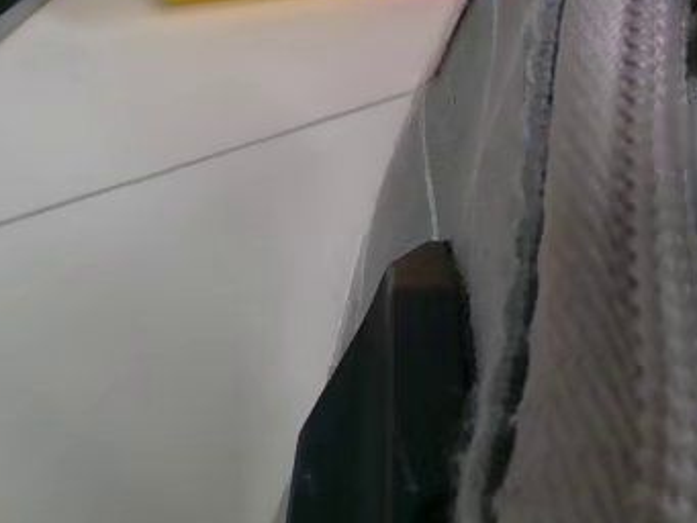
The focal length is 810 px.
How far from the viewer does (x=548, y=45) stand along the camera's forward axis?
0.217 feet

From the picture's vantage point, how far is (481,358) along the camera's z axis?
0.07 metres

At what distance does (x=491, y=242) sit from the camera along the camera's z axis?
69 millimetres

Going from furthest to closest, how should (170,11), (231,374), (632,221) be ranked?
1. (170,11)
2. (231,374)
3. (632,221)

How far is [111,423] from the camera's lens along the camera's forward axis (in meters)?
0.19

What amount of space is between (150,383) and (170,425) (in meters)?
0.01

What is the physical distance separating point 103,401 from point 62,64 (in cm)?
18.3

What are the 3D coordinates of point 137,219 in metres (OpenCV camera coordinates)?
(-0.063, -0.013, 0.247)

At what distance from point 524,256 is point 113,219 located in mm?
203

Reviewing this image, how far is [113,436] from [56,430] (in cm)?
1.3

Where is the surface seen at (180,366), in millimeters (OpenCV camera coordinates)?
(-40, 25, 200)

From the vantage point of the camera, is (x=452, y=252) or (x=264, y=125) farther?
(x=264, y=125)

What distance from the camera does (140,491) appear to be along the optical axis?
0.563ft

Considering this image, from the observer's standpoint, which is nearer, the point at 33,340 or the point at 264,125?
the point at 33,340

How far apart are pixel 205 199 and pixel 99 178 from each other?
1.48 inches

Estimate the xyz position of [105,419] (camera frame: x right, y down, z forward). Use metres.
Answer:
(-0.054, 0.035, 0.187)

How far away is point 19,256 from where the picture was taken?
9.21 inches

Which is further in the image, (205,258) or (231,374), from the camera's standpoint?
(205,258)

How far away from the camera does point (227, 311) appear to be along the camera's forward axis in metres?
0.21

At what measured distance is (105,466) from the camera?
177 mm

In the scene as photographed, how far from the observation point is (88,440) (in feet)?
0.60

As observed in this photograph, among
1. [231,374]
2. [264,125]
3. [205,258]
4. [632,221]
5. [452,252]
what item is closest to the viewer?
[632,221]

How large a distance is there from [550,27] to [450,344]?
0.03 m
